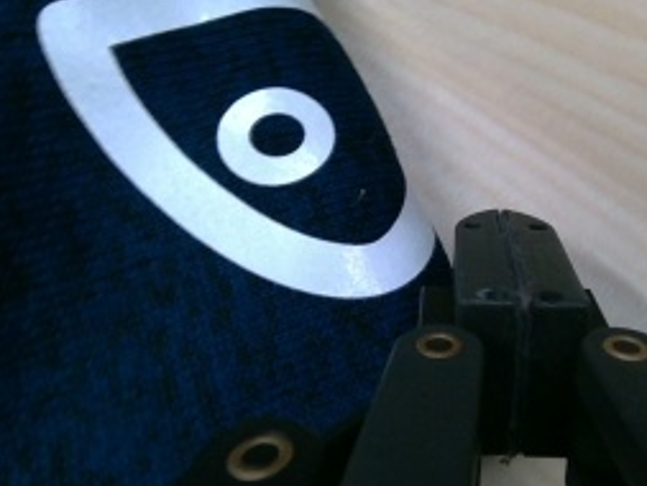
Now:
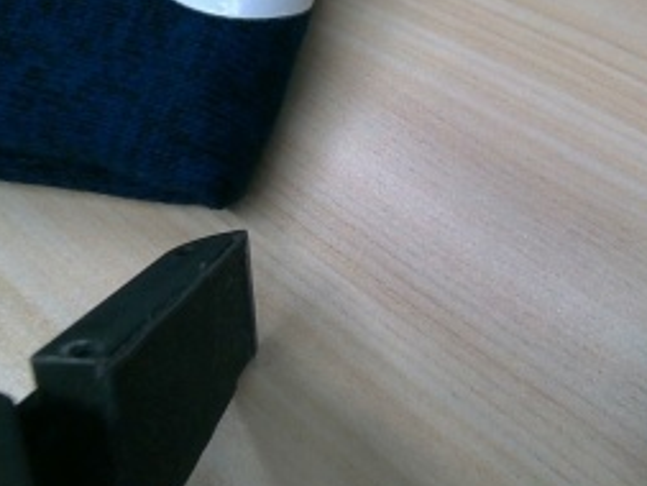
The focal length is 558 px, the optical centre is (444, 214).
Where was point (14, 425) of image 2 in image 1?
on the gripper
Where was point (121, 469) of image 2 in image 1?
on the gripper
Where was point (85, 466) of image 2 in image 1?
on the gripper
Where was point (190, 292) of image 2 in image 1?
on the gripper
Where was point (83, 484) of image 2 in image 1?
on the gripper
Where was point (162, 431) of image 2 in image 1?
on the gripper
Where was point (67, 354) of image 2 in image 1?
on the gripper
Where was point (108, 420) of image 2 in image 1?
on the gripper
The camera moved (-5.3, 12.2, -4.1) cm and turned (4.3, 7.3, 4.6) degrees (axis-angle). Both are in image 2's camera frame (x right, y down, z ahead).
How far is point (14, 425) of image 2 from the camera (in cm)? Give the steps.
Match in image 1: it moves with the camera, so can't triangulate
Depth by eye ~ 4.8 cm
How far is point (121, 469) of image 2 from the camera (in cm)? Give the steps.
Match in image 1: it moves with the camera, so can't triangulate
Depth by eye ~ 5.4 cm
